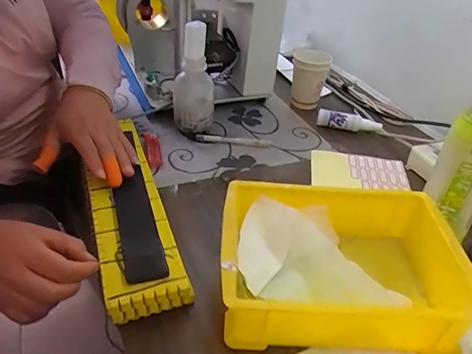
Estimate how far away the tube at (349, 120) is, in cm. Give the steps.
Edges: (317, 116), (382, 128)
True size ~ 12.0 cm
Size in pixels = sqrt((382 - 317)**2 + (128 - 116)**2) = 66 px
Focal length ~ 410 px
Depth = focal length * true size / size in pixels = 410 * 12.0 / 66 = 74.5 cm
